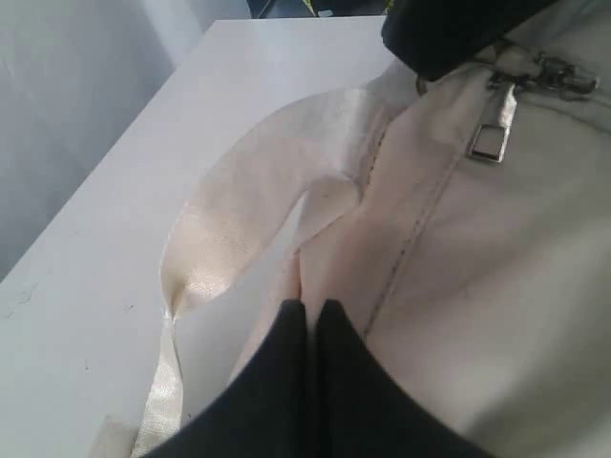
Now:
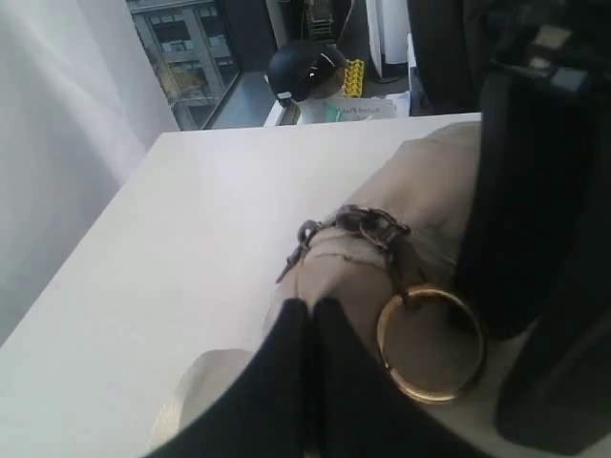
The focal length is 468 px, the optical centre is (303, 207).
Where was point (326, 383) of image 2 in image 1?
on the gripper
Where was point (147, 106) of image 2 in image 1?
out of view
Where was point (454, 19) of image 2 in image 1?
out of view
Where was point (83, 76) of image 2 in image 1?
out of view
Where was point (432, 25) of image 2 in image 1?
out of view
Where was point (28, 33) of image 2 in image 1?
out of view
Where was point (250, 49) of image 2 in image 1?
out of view
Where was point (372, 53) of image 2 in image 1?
out of view
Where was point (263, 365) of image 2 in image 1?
on the gripper
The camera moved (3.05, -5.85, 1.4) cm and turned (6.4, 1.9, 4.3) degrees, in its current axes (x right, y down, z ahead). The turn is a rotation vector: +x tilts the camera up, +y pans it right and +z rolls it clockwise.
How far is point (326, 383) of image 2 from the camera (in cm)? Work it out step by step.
In image 1: it moves with the camera, so can't triangulate
Depth ~ 8.1 cm
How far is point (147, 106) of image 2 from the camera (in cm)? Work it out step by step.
In image 1: out of view, so can't triangulate
Depth ~ 65.1 cm
